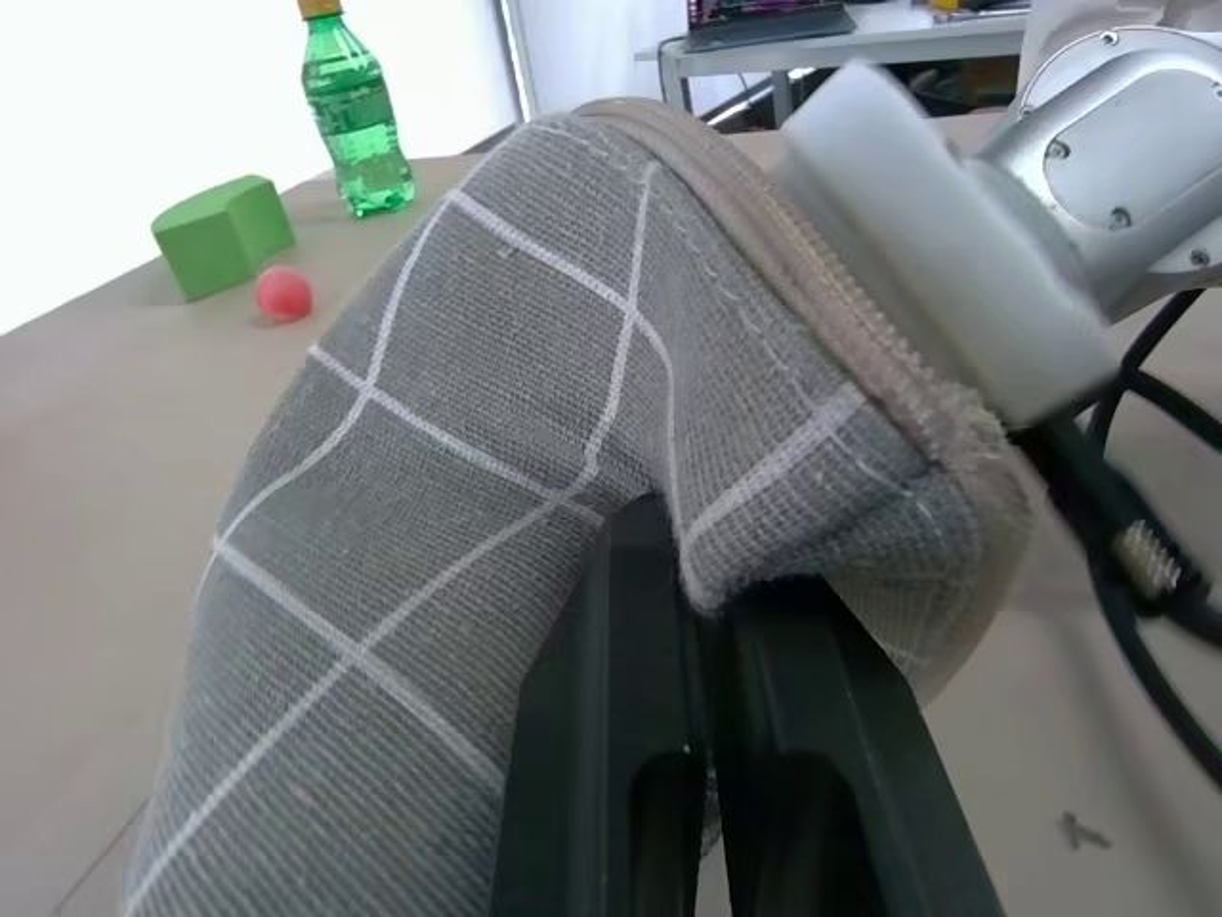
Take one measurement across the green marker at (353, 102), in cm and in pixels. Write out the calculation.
True size ≈ 5.7 cm
Endpoints: (316, 114), (387, 93)
Size in pixels = √((387 - 316)² + (114 - 93)²) = 74 px
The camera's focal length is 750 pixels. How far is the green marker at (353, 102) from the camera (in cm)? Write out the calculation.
Depth = focal length · true size / size in pixels = 750 · 5.7 / 74 = 57.8 cm
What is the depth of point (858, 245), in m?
0.092
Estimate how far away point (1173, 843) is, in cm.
14.1
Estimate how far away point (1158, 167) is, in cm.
13.7
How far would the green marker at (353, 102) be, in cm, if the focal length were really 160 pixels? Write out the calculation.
Depth = focal length · true size / size in pixels = 160 · 5.7 / 74 = 12.3 cm
